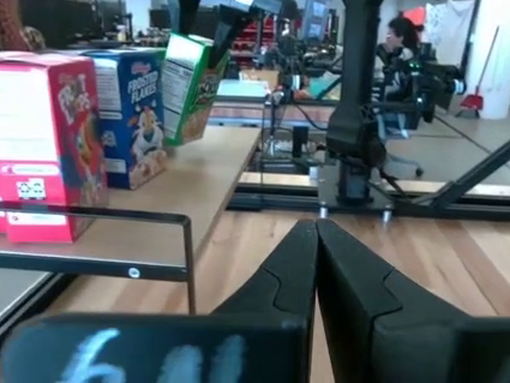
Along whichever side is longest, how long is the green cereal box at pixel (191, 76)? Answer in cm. 12.0 cm
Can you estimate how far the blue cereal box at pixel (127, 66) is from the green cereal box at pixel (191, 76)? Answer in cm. 7.9 cm
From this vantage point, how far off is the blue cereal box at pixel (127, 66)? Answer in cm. 33.8 cm
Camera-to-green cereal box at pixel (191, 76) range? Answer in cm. 40.5 cm
